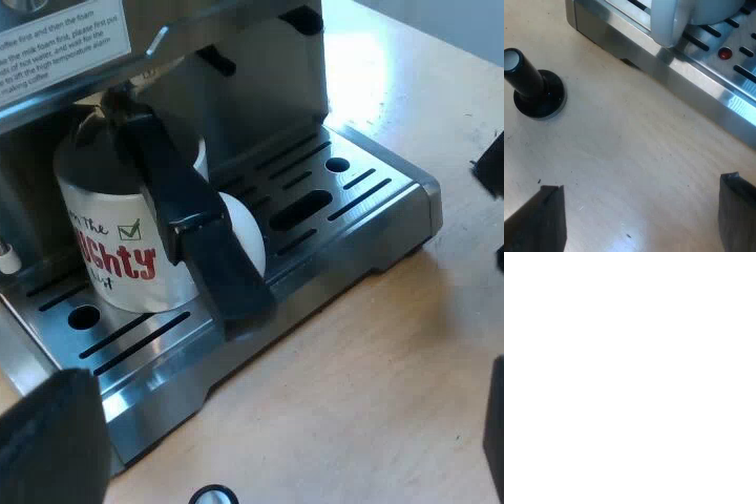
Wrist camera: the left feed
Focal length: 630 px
The white mug at (123,247): more than 0.2 m from the lens or not?

yes

Identify the one closer to the camera: the point at (334,463) or the dark holder handle at (191,226).

the dark holder handle at (191,226)

which one closer to camera, the point at (164,139) or the point at (86,30)?

the point at (86,30)

Camera-wise, the point at (74,21) or the point at (197,44), which is closer?

the point at (74,21)

If I'm looking through this camera, how far away is the point at (228,253)?

0.235 m

What depth does the camera see the point at (30,369) at?

0.370 m

Q: distance between the dark holder handle at (191,226) and the point at (30,369)?

0.182 m

